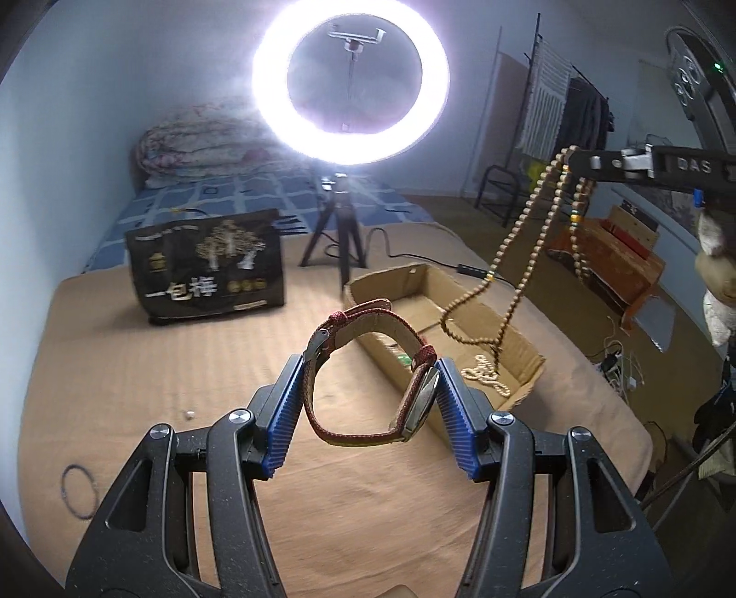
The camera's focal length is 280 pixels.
> Could you work out the distance between the spot at pixel x=360, y=403 and the spot at pixel x=388, y=222?
1. 55.1 centimetres
2. 14.4 centimetres
3. 7.4 centimetres
4. 28.2 centimetres
1. 55.1 centimetres
> Am I right that the spot at pixel x=421, y=177 is closer to the camera than the spot at pixel x=274, y=193, or not?
1. No
2. Yes
1. No
> Nearer to camera: the spot at pixel x=388, y=222, or the spot at pixel x=360, y=403?
1. the spot at pixel x=360, y=403
2. the spot at pixel x=388, y=222
1. the spot at pixel x=360, y=403
